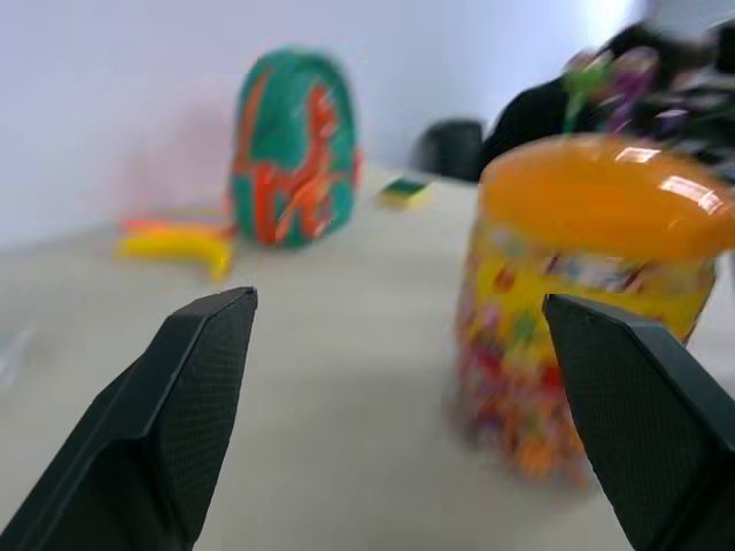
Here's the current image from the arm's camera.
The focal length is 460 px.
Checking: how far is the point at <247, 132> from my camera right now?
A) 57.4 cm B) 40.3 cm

A

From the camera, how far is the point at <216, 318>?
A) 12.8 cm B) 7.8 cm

B

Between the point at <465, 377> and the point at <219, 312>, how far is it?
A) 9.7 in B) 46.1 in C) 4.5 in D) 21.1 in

A

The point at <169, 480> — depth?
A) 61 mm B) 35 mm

A

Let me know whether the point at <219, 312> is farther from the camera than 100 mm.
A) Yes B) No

B

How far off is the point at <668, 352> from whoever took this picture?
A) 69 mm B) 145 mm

A

